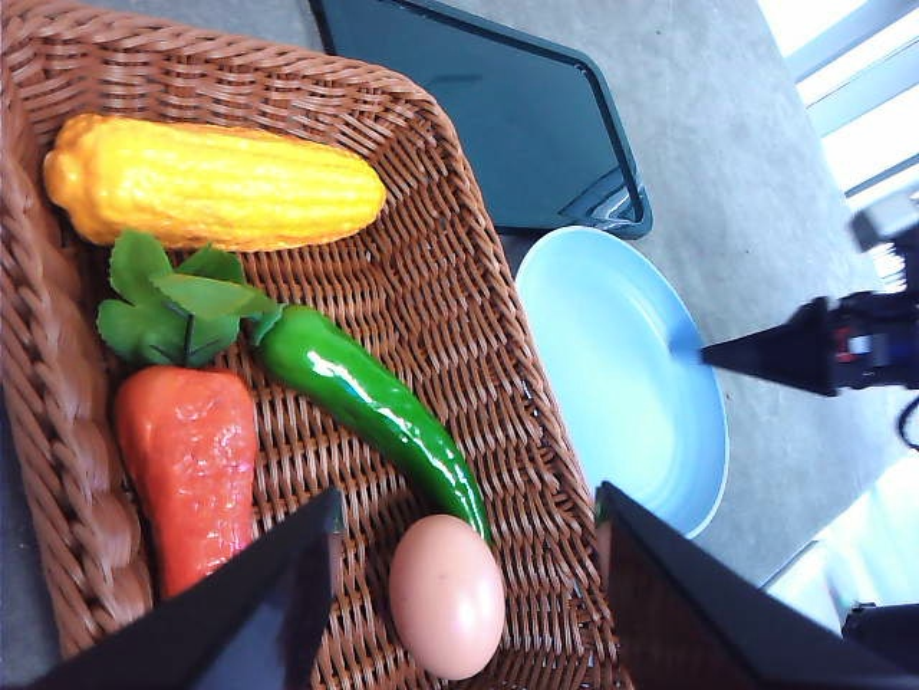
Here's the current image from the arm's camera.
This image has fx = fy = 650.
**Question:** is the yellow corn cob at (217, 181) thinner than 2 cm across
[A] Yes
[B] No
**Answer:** B

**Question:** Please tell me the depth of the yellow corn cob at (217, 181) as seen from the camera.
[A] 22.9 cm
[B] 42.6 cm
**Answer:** A

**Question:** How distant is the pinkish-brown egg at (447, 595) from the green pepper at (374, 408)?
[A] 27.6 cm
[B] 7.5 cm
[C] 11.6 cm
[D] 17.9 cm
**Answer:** B

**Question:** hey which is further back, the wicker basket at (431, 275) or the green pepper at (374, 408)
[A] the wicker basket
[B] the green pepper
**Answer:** A

